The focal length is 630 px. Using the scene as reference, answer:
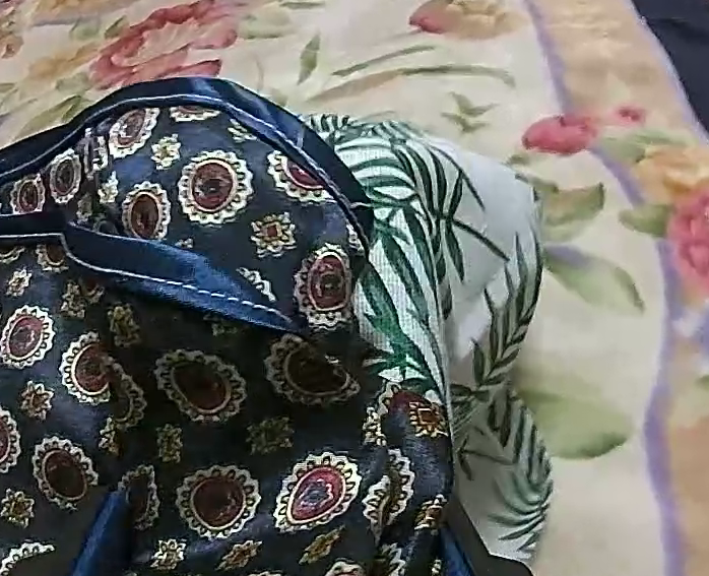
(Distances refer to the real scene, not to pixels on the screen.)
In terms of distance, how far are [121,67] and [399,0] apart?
414 mm

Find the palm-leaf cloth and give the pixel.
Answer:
[420, 220]

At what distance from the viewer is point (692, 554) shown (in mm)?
353

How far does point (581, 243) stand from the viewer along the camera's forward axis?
0.526 meters

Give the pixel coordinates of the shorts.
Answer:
(23, 363)

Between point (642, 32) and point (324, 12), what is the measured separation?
1.459 feet

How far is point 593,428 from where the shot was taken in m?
0.419

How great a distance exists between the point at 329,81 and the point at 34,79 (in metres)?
0.506

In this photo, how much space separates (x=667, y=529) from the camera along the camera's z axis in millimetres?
365

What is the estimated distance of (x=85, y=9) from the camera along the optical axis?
105.2 centimetres

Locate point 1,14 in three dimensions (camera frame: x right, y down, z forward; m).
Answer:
(-0.721, -0.603, 1.134)

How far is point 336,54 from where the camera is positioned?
30.78 inches

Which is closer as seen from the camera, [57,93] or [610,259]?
[610,259]

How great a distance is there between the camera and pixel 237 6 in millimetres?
941

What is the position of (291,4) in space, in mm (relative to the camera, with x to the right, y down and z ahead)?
(-85, -432, 913)

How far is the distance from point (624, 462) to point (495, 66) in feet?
1.601

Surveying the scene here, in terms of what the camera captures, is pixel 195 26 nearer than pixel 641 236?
No

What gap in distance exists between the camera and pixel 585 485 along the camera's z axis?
1.288ft
